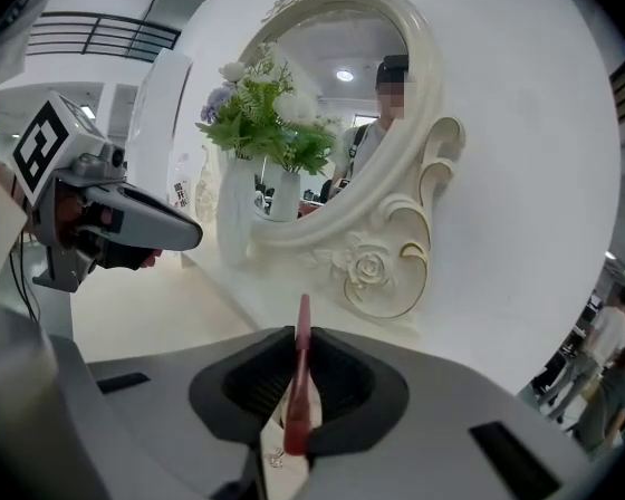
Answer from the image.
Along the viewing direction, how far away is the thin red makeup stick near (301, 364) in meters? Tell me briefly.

0.099m, roughly.

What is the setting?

Indoors, at a white vanity table

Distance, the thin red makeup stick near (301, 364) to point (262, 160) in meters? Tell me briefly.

Somewhere around 0.333m.

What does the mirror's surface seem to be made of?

Reflective glass

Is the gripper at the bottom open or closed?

Closed on a thin item

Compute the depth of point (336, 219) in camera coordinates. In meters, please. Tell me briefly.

It's 0.249m away.

